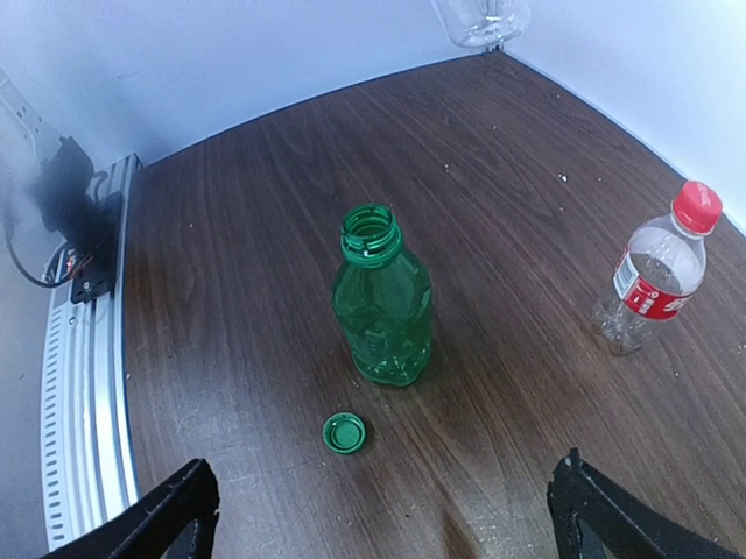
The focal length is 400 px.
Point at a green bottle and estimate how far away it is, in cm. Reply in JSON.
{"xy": [381, 296], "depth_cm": 21.1}
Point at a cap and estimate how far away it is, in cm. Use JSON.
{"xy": [697, 206], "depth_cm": 17.3}
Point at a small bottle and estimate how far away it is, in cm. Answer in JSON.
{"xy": [659, 273], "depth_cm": 21.1}
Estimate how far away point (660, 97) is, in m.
0.410
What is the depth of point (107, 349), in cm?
34.9
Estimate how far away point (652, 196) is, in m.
0.390
